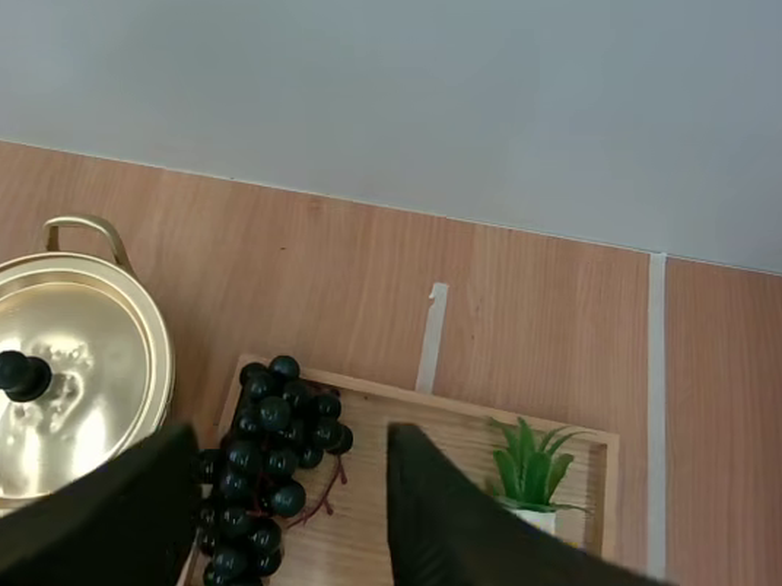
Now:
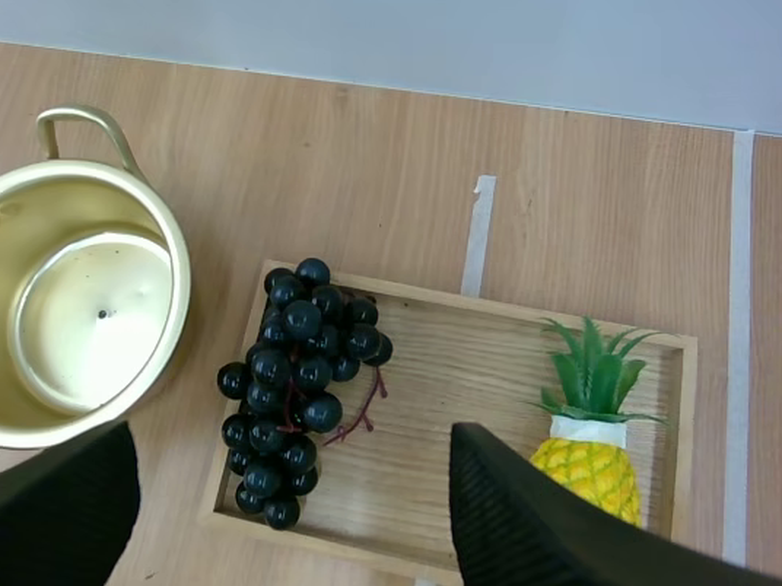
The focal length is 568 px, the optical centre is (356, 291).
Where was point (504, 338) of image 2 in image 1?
[452, 431]
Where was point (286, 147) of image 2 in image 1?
[264, 250]
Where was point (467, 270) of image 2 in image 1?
[422, 367]
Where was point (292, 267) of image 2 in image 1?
[266, 362]
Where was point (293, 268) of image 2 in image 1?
[267, 364]
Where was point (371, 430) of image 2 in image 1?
[331, 514]
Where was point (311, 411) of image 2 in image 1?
[278, 497]
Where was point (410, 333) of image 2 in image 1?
[369, 424]
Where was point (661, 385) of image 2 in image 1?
[589, 477]
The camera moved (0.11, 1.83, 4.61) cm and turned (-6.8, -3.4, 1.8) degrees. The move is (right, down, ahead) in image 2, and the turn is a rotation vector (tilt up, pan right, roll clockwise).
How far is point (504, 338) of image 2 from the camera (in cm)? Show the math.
Match in image 1: (452, 431)
Lens distortion: small
With the camera's turn undone = (452, 431) rotated by (6.8, 3.4, -1.8) degrees = (488, 359)
Parallax in y = 359 − 338 = 21 px
Pixels from centre = 359 − 291 = 68 px
Depth = (focal length × move down − pixels from centre × move ahead) / parallax = (568 × 1.83 − 68 × 4.61) / 21 = (1039.44 − 313.48) / 21 = 725.96 / 21 = 34.6 cm
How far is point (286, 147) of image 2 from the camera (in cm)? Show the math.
Match in image 1: (264, 250)
Lens distortion: small
With the camera's turn undone = (264, 250) rotated by (6.8, 3.4, -1.8) degrees = (295, 184)
Parallax in y = 184 − 147 = 37 px
Pixels from centre = 184 − 291 = -107 px
Depth = (focal length × move down − pixels from centre × move ahead) / parallax = (568 × 1.83 − (-107) × 4.61) / 37 = (1039.44 − (-493.27)) / 37 = 1532.71 / 37 = 41.4 cm
